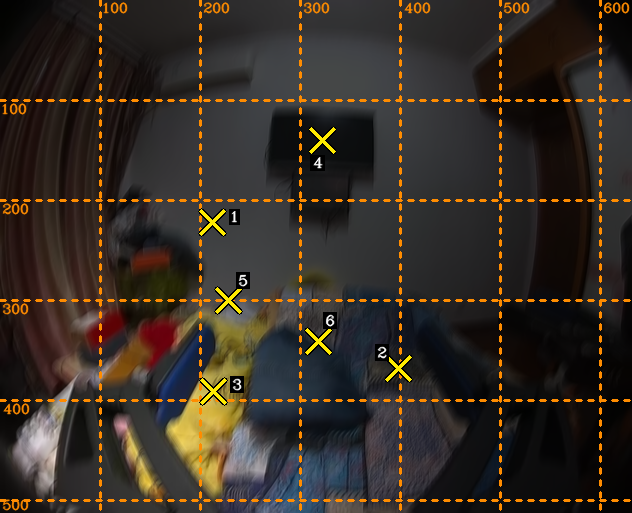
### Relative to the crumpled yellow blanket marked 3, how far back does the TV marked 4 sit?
106.0cm

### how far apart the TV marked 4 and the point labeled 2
145.7cm

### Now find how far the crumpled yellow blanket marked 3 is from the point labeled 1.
145.1cm

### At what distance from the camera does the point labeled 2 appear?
56.1cm

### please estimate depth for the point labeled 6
60.0cm

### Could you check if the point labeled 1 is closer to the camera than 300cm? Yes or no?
yes

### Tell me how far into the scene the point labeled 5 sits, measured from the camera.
178.9cm

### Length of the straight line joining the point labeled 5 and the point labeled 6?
138.5cm

